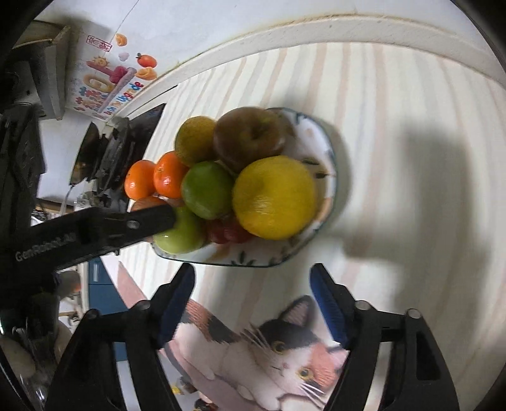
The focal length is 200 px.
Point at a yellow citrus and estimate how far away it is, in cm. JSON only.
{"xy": [274, 198], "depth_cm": 12.2}
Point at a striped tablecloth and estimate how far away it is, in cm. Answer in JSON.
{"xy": [395, 126], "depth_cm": 13.4}
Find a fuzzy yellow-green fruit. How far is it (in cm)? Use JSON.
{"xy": [196, 139], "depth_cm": 17.7}
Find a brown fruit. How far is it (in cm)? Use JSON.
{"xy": [250, 136], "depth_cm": 15.0}
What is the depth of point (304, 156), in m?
0.17
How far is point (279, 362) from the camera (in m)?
0.16
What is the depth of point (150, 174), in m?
0.24
